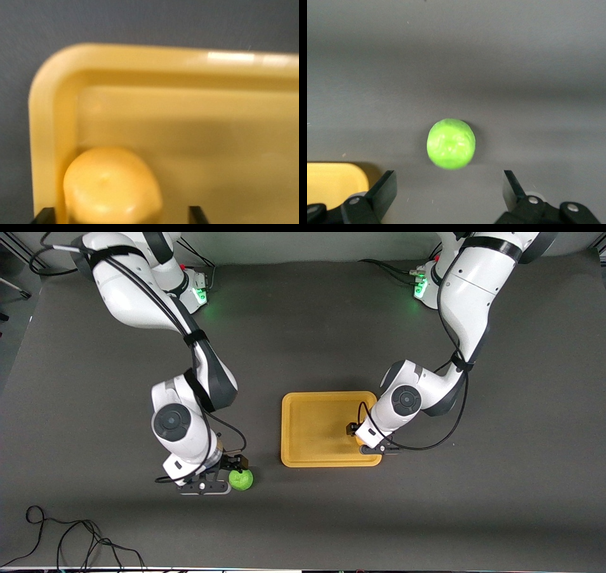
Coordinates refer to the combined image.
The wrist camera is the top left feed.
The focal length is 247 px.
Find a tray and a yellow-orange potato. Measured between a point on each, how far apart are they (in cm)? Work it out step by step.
Tray: pixel (187, 59), depth ≈ 16.0 cm
Yellow-orange potato: pixel (111, 192), depth ≈ 14.5 cm
Offset across the image ≈ 9.6 cm
Depth offset = 16.0 - 14.5 = 1.5 cm
Distance = √(offset across the image² + depth offset²) = √(9.6² + 1.5²) = 9.7 cm
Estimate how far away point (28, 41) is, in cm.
16.7
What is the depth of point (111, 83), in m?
0.173
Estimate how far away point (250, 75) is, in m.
0.176
